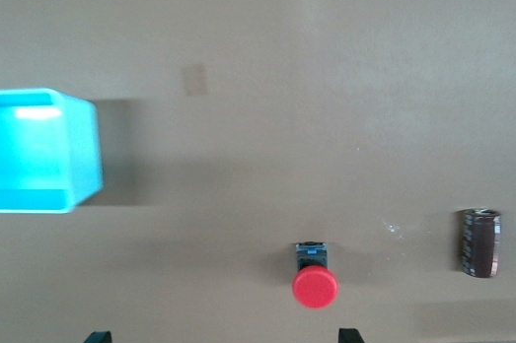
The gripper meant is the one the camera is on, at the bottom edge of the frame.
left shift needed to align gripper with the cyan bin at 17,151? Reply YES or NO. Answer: YES
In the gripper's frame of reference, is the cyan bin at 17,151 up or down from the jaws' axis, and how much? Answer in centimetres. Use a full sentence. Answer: For the arm to point straight at the cyan bin at 17,151, its up/down shift in gripper coordinates is 8.7 cm up.
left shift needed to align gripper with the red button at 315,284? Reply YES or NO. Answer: NO
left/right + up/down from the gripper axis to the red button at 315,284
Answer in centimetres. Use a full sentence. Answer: In gripper coordinates, pointing the fingers straight at the red button at 315,284 calls for a shift of 6.4 cm to the right and 2.8 cm down.
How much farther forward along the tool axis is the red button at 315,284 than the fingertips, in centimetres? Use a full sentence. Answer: The red button at 315,284 lies ahead of the gripper tips, along the gripper axis, by 15.7 cm.
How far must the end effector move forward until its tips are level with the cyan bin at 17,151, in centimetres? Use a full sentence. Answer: The forward offset of the cyan bin at 17,151 from the gripper's fingertips along the gripper's pointing direction is 25.3 cm.
